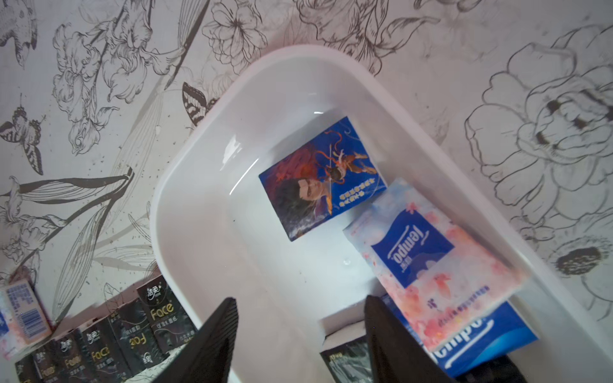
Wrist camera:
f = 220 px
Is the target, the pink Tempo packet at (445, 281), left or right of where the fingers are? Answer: right
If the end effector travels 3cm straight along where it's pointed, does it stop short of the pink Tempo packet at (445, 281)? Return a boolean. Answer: false
